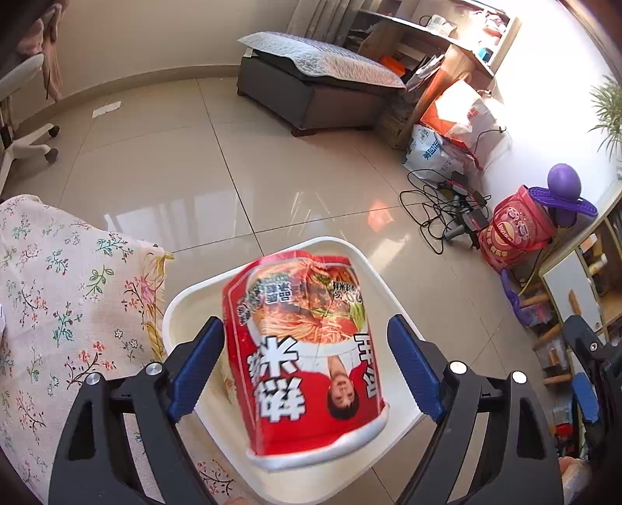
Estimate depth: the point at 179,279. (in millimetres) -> 462 mm
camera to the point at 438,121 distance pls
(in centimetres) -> 86.2 cm
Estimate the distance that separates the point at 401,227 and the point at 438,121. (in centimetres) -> 62.1 cm
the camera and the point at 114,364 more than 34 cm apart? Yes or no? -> No
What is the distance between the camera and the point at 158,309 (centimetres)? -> 24.1 cm
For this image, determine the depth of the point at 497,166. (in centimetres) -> 85.7 cm
